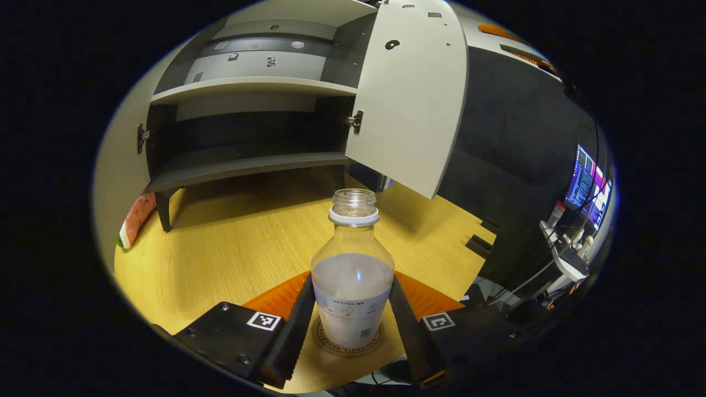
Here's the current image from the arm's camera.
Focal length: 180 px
Looking at the surface at column 306, row 240 and the bottle seen at column 353, row 286, the one further back is the surface at column 306, row 240.
The surface at column 263, row 235 sits 26.2 centimeters from the camera.
Given the surface at column 396, row 295 and the surface at column 312, row 85, the farther one from the lens is the surface at column 312, row 85.
Of the two, the surface at column 319, row 85 and the surface at column 437, row 97, the farther is the surface at column 319, row 85.
The depth of the surface at column 418, row 155 is 24.2 centimeters.
